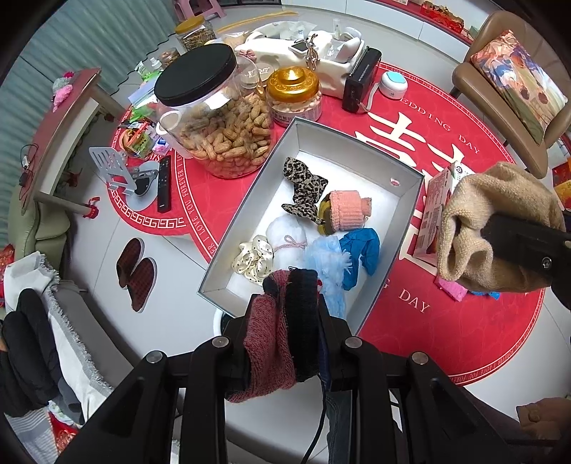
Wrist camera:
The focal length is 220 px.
The distance from the camera to point (340, 191) is 322 mm.
From where the picture was taken, point (177, 155) is about 414 mm away.
The camera is separated from point (195, 403) by 48 mm.
Relative to the camera, point (326, 214) sits at a depth of 321 mm.
The depth of point (441, 325) is 313 mm.
